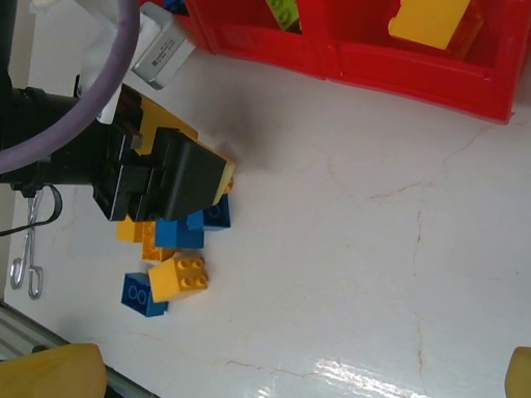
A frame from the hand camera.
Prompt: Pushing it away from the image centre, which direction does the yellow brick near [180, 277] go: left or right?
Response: Left.

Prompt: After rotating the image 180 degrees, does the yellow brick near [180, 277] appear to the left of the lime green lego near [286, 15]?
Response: No.

